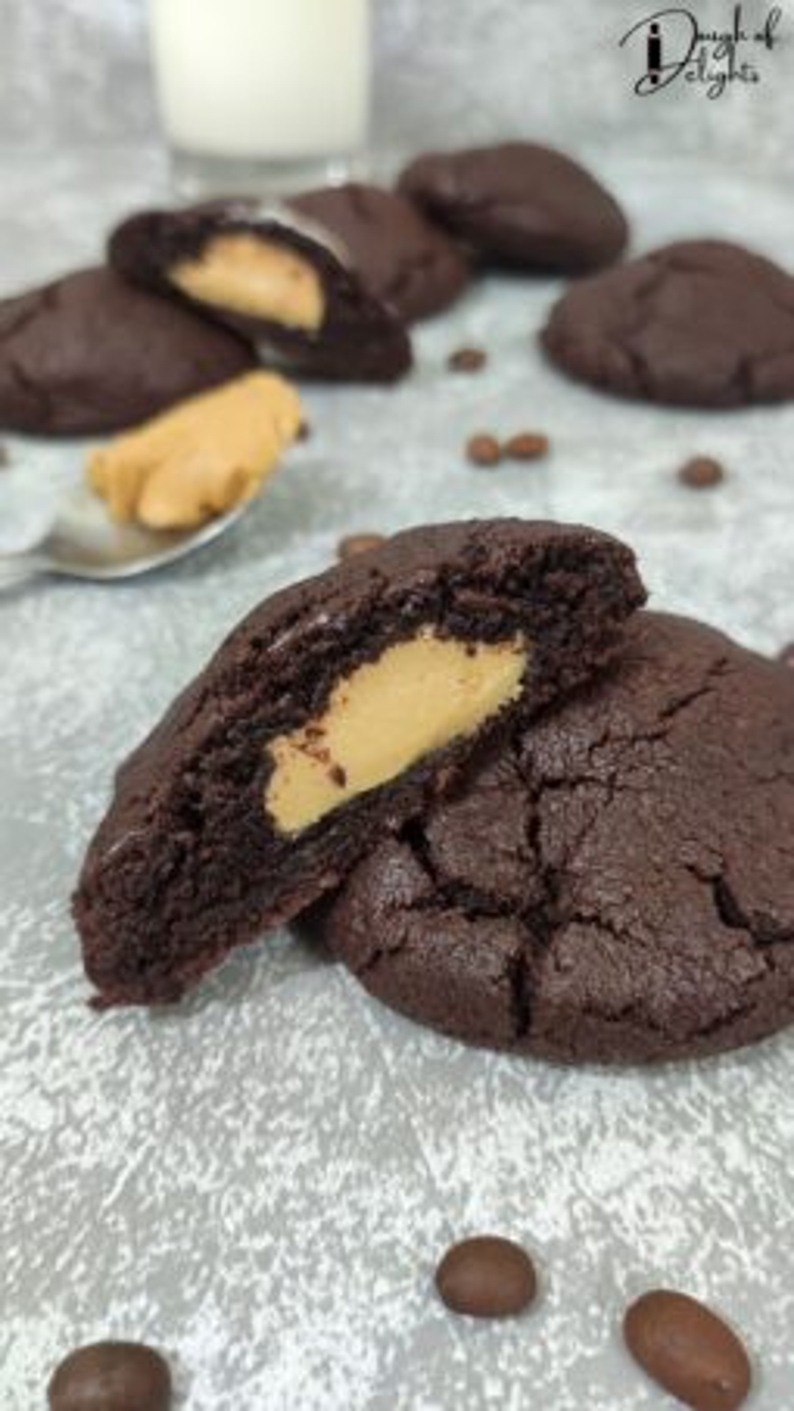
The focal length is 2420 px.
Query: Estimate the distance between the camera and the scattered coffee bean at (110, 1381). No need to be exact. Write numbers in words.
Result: twenty-three centimetres
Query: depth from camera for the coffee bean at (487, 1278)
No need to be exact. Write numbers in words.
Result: twenty-three centimetres
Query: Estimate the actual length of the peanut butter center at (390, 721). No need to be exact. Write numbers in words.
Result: three centimetres
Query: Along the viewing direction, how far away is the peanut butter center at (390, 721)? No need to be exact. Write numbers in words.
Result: twenty-six centimetres
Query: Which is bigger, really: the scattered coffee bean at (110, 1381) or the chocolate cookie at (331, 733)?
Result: the chocolate cookie
